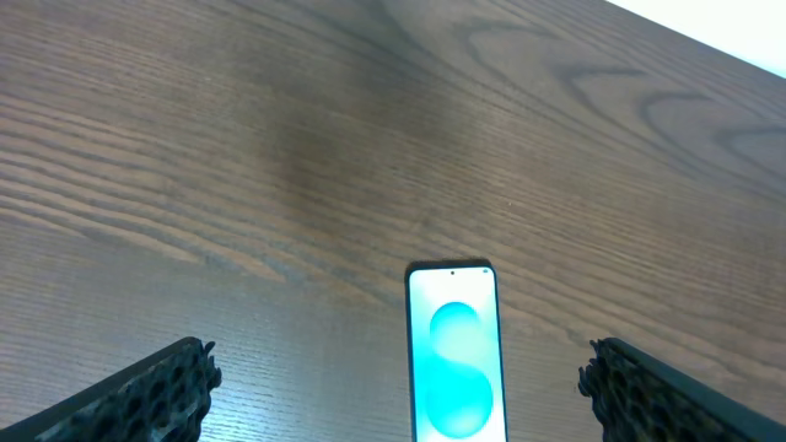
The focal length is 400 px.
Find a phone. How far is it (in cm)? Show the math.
Location: (457, 382)
Edge pixels: (409, 354), (500, 349)
Size in the image = √((500 − 409)² + (354 − 349)²) = 91 px
Physical size ≈ 7.3 cm
Depth = focal length × physical size ÷ size in the image = 400 × 7.3 ÷ 91 = 32.1 cm
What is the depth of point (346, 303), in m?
0.303
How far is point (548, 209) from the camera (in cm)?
35.9
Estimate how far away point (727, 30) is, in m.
0.427
